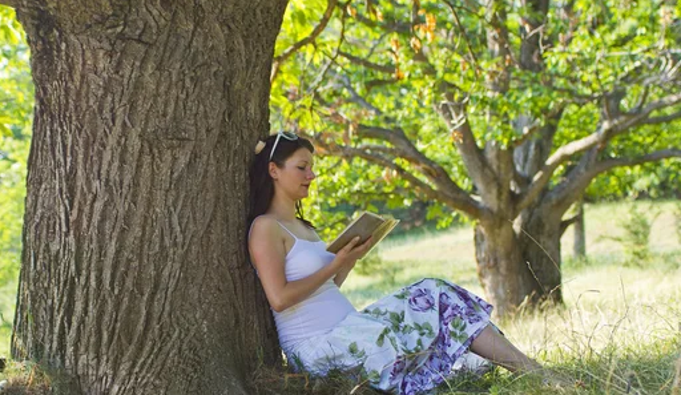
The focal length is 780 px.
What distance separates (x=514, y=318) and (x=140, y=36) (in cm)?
614

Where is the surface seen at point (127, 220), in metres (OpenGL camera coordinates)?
(-1.02, -0.11, -3.72)

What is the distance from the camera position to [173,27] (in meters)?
3.85

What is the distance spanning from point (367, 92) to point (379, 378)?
6999 millimetres

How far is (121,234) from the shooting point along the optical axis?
371cm

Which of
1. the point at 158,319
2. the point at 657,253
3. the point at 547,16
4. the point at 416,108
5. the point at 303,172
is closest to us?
the point at 158,319

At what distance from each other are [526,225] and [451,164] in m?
2.51

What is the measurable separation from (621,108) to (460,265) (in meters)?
14.4

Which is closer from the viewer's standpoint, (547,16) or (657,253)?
(547,16)

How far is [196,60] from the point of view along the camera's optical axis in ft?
12.8

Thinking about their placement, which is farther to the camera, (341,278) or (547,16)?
(547,16)

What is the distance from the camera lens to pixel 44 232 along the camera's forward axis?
149 inches

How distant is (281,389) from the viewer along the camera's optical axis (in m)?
4.01

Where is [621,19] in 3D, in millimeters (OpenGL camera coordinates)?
(3375, 2139, -9486)

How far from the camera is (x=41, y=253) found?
3.79 metres

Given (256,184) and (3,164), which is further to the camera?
(3,164)

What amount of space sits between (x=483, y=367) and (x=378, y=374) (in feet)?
1.85

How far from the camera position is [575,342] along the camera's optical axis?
12.3 feet

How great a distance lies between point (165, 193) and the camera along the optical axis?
12.4 ft

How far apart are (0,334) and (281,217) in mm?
9122

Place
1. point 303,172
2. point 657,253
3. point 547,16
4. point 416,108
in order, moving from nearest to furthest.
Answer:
1. point 303,172
2. point 547,16
3. point 416,108
4. point 657,253

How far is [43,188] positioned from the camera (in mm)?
3819

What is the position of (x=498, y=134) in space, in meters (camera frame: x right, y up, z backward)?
(1.84, 0.73, -9.19)
